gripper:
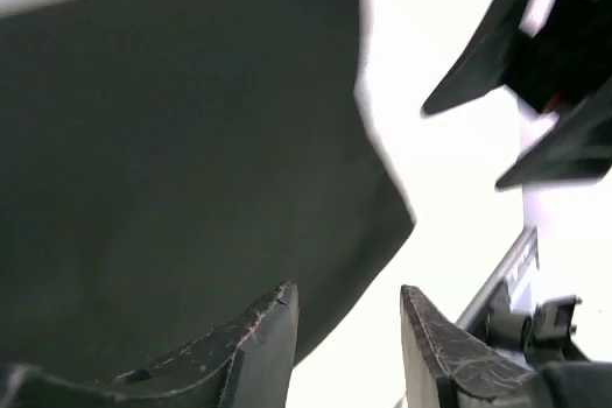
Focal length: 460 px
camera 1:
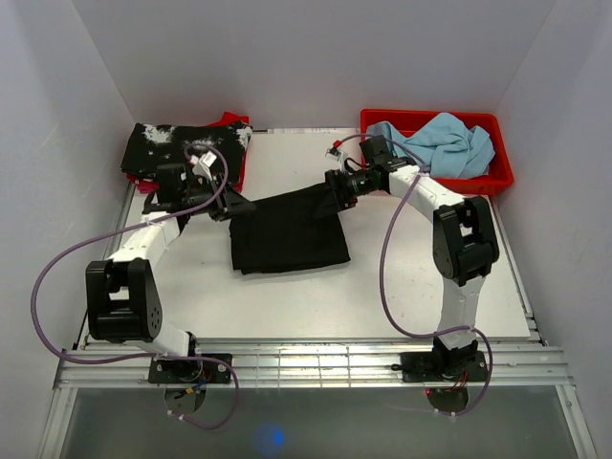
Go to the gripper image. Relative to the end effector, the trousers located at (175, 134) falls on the left.
